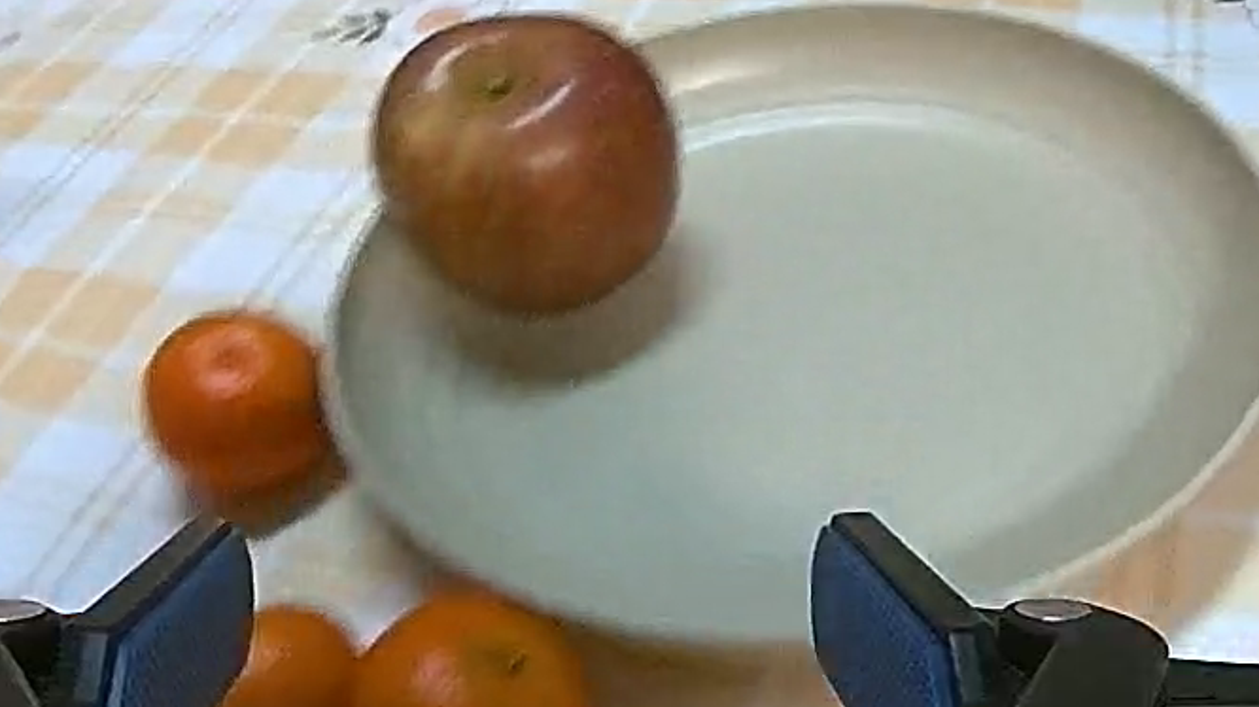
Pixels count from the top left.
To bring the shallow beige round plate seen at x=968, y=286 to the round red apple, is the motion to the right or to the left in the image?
left
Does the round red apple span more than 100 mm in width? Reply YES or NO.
NO.
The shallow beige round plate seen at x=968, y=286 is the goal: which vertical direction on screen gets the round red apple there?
down
